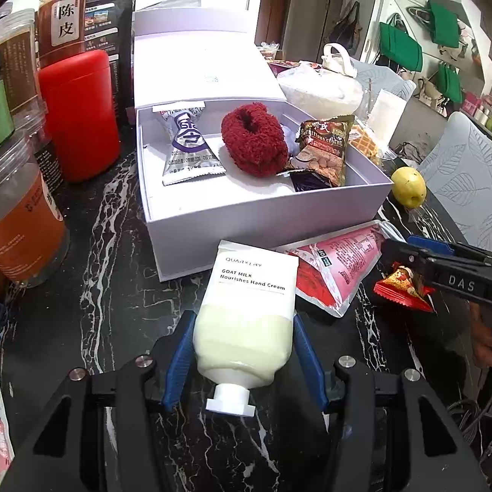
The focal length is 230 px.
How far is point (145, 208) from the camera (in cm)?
12.4
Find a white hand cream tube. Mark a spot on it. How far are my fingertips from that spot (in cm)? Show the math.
Where the fingertips would meet: pixel (241, 316), depth: about 13.1 cm
White hand cream tube: pixel (251, 303), depth: about 11.9 cm
Forward = object depth - fingertip depth = 11.9 - 13.1 = -1.2 cm
Right of the fingertips: about 0.5 cm
Down from the fingertips: about -1.0 cm
Total distance = sqrt(forward^2 + right^2 + down^2) = sqrt((-1.2)^2 + 0.5^2 + (-1.0)^2) = 1.6 cm
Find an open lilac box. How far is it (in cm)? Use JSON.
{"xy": [267, 227], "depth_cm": 16.2}
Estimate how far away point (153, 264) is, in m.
0.17
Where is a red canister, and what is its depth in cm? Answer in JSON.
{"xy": [81, 114], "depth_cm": 16.4}
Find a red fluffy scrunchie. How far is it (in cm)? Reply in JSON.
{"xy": [253, 144], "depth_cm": 20.8}
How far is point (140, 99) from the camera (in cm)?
23.1
